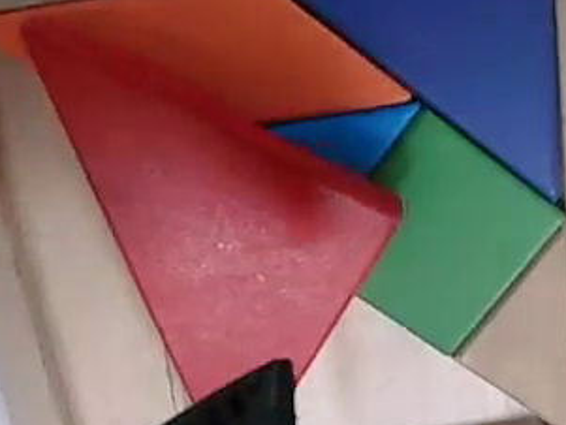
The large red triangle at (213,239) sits 15.6cm from the camera.
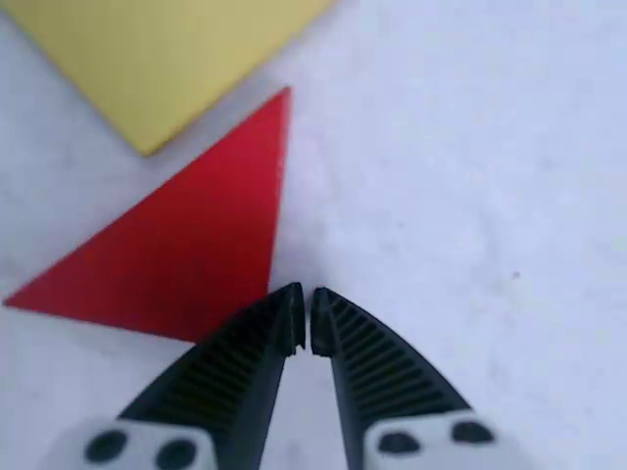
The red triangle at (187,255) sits 11.1cm from the camera.
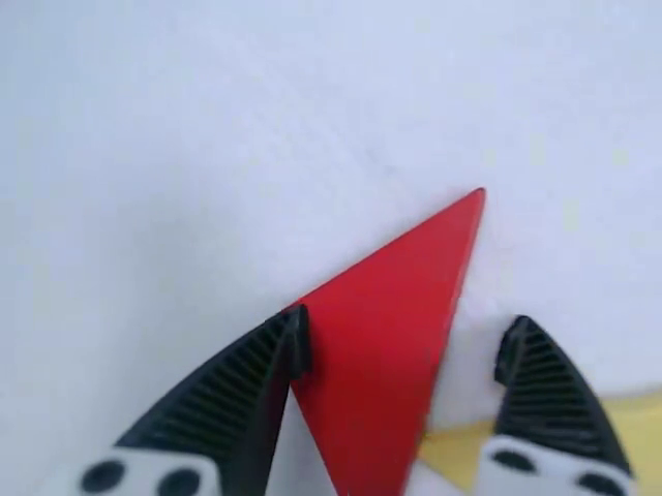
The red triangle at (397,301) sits 12.1cm from the camera.
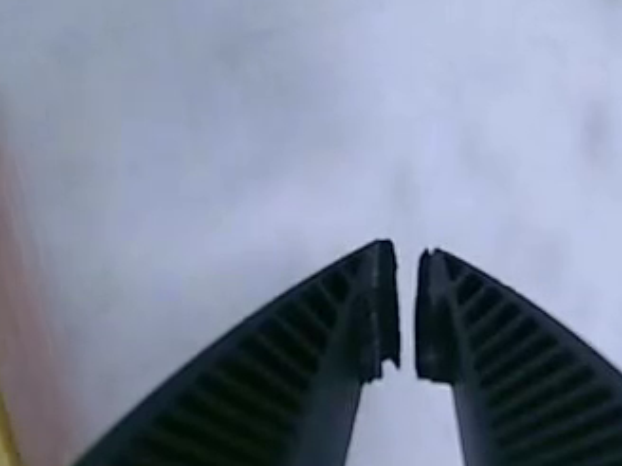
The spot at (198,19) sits 15.5cm from the camera.
